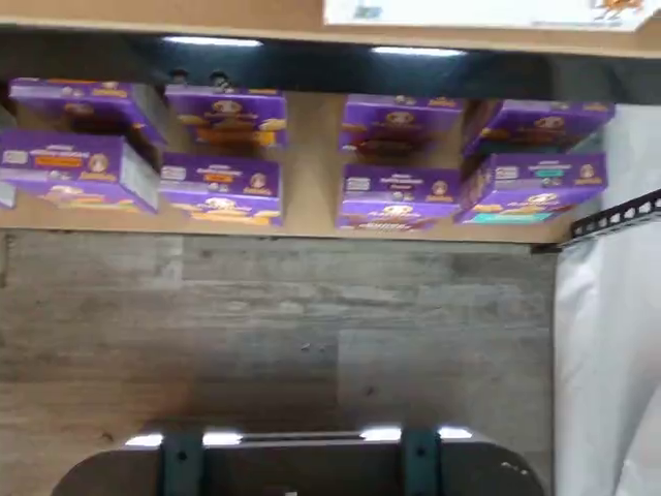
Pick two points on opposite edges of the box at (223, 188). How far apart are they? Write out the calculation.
True size ≈ 13.9 cm
Endpoints: (161, 183), (280, 194)
Size in pixels = sqrt((280 - 161)^2 + (194 - 183)^2) = 120 px
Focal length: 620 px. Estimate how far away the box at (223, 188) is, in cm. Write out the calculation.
Distance = focal length * true size / size in pixels = 620 * 13.9 / 120 = 71.8 cm
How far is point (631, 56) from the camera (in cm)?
29.2
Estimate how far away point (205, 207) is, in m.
0.799
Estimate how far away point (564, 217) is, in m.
0.972
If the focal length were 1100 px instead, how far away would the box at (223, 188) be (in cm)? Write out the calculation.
Distance = focal length * true size / size in pixels = 1100 * 13.9 / 120 = 127.4 cm
